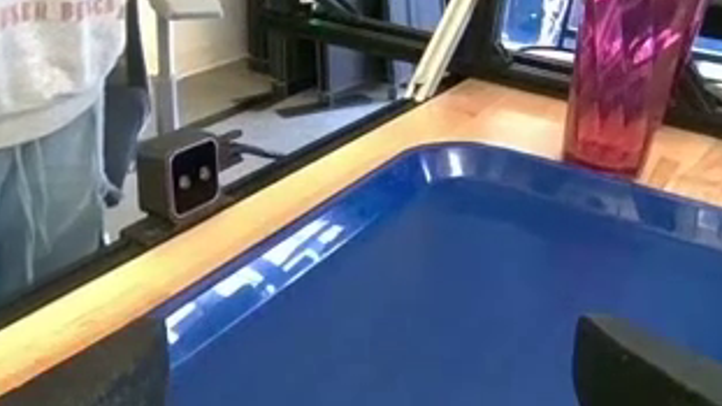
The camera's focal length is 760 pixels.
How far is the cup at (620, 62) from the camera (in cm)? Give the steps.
True size ≈ 7.6 cm
Edge pixels: (577, 57), (680, 71)
Size in pixels = √((680 - 577)² + (71 - 57)²) = 104 px
Depth = focal length · true size / size in pixels = 760 · 7.6 / 104 = 55.5 cm
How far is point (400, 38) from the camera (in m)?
0.842
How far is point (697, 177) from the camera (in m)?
0.601
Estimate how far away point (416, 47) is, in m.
0.821
